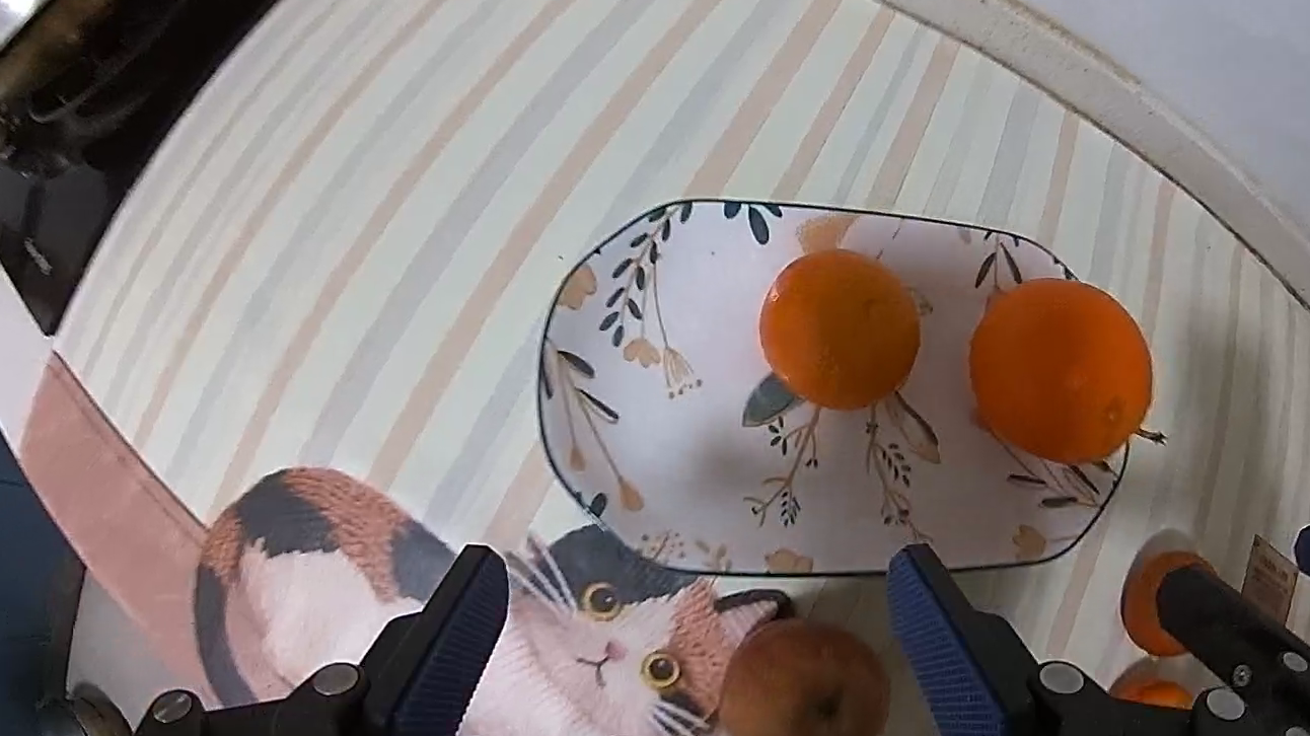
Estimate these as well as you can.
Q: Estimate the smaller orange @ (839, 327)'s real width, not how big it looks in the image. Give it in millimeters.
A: 65 millimeters
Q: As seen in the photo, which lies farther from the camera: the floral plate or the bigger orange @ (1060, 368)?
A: the floral plate
